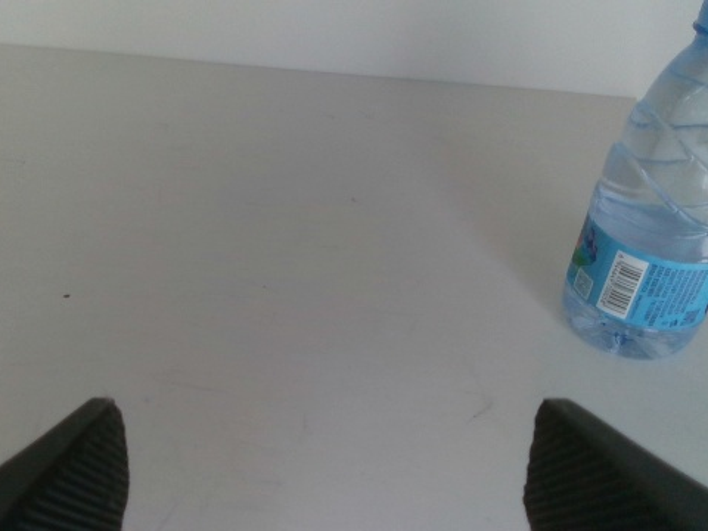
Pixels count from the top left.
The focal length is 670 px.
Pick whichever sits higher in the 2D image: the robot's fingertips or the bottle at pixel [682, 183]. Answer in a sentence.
The bottle at pixel [682, 183] is higher in the 2D image.
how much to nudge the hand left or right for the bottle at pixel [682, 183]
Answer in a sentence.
The side-to-side move that centers the gripper on the bottle at pixel [682, 183] is 15.2cm to the right.
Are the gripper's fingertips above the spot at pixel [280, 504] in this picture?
Yes.
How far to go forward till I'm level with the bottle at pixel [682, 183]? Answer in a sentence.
The approach-axis offset between the TCP and the bottle at pixel [682, 183] is 17.3cm.
